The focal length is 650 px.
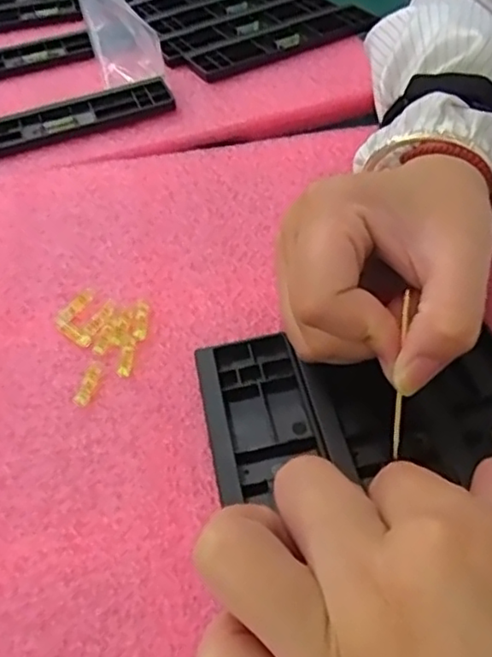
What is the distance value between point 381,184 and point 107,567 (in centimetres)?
17.5

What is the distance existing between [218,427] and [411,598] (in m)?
0.131

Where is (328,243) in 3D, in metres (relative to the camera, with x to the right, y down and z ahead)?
(0.030, -0.031, 0.233)

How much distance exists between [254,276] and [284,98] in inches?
7.20

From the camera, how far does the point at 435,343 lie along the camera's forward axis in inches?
8.80

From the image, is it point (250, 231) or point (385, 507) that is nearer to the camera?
point (385, 507)

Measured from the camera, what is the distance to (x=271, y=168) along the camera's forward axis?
1.291ft

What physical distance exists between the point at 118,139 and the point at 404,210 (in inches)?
10.03

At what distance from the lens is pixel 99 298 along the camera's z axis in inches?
12.97

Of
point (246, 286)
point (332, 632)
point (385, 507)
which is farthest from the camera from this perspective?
point (246, 286)

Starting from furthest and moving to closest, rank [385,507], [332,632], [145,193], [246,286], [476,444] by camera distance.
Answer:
[145,193] > [246,286] > [476,444] > [385,507] > [332,632]

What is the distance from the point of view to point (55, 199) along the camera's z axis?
39.0 cm

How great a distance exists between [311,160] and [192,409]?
0.191 metres

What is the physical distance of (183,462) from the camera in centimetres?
26.4

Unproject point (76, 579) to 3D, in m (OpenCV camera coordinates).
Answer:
(-0.060, 0.088, 0.236)

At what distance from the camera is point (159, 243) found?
35.4 cm

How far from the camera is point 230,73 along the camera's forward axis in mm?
477

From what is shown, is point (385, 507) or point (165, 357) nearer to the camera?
point (385, 507)

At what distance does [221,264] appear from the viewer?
1.116ft

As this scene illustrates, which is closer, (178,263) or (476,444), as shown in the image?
(476,444)

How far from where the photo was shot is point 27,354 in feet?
1.014

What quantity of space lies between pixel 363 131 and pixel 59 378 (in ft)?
0.814

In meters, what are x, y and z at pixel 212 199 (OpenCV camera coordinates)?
(-0.020, -0.076, 0.379)
